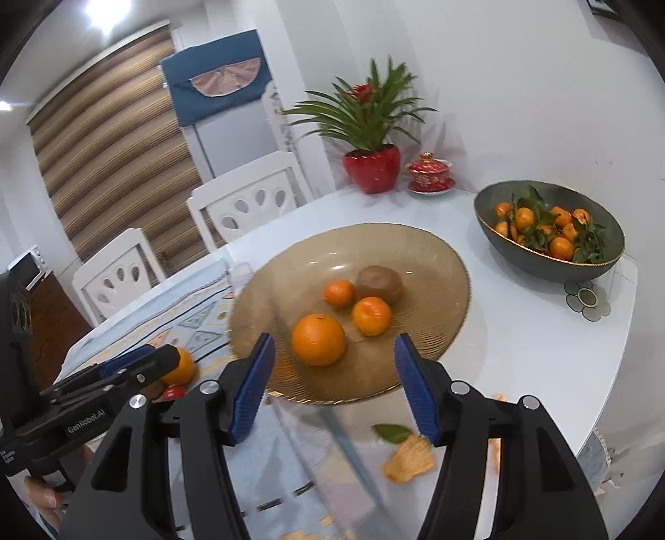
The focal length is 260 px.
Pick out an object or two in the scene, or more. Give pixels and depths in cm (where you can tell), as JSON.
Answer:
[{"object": "white counter", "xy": [520, 341], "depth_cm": 22.6}, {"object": "amber glass plate", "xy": [432, 266]}, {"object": "kiwi", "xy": [380, 283], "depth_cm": 30.3}, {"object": "red potted plant", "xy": [372, 168], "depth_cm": 59.4}]

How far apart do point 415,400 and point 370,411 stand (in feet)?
0.573

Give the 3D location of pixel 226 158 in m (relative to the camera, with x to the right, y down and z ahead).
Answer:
(-0.497, -0.540, 1.043)

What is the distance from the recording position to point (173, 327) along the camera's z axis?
0.388 meters

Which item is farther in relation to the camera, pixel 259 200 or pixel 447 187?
pixel 259 200

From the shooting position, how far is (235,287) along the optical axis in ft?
1.428

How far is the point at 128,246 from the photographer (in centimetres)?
64.7

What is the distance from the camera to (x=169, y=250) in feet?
5.428

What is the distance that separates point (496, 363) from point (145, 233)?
2055 millimetres

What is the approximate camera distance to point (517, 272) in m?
0.305

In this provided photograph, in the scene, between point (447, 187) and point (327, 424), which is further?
point (447, 187)

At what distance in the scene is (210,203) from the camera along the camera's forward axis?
2.267ft

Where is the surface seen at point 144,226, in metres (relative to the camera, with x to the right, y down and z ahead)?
(-1.381, -0.352, 1.483)

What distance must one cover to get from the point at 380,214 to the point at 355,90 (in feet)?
1.079

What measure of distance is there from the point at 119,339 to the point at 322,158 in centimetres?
73.7

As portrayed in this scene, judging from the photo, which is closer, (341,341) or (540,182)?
(341,341)

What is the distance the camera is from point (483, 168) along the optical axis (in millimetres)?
474

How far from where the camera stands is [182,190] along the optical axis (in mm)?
1536
